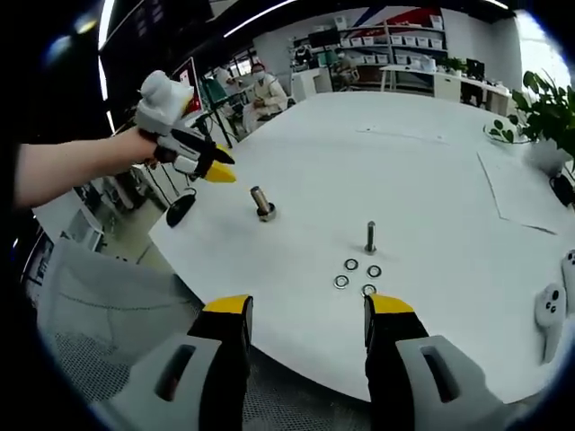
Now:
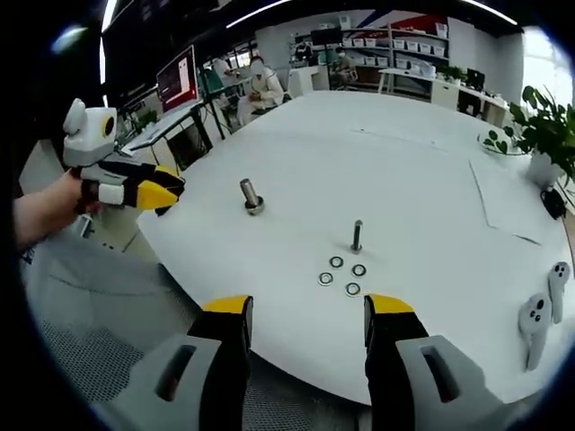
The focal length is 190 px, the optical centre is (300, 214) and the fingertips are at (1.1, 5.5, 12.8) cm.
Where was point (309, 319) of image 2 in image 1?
[324, 322]
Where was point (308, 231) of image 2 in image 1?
[321, 235]
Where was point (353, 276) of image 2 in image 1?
[368, 277]
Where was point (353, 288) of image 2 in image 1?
[369, 290]
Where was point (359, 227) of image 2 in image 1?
[372, 228]
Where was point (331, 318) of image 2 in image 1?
[347, 320]
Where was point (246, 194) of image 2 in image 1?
[257, 201]
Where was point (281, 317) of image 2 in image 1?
[296, 322]
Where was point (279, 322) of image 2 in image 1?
[294, 327]
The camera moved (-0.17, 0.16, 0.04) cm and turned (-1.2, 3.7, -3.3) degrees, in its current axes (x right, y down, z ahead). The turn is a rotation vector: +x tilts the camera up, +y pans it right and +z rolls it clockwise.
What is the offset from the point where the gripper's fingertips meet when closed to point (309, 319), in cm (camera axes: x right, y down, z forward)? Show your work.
In image 1: (324, 322)
Lens distortion: too large to triangulate
Estimated depth: about 20.5 cm
Right of the camera: about 1.1 cm
Down from the camera: about 12.8 cm
Offset = (right, down, depth) - fingertips = (1.1, 12.8, 20.5) - (1.1, 5.5, 12.8) = (0.0, 7.3, 7.7) cm
Would the fingertips close on that exact spot? no
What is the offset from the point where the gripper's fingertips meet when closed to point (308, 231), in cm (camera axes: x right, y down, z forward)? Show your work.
In image 1: (321, 235)
Lens distortion: small
Without the rotation = (321, 235) rotated by (1.2, -3.7, 3.3) degrees = (308, 232)
Shift in y = 232 - 231 = 1 px, too small to triangulate
Estimated depth: about 29.8 cm
Right of the camera = (x - centre x) * depth / focal length = (308 - 300) * 29.8 / 190 = 1.3 cm
Down from the camera = (y - centre y) * depth / focal length = (231 - 214) * 29.8 / 190 = 2.7 cm
Offset = (right, down, depth) - fingertips = (1.3, 2.7, 29.8) - (1.1, 5.5, 12.8) = (0.2, -2.8, 17.0) cm
Would the fingertips close on that exact spot? no
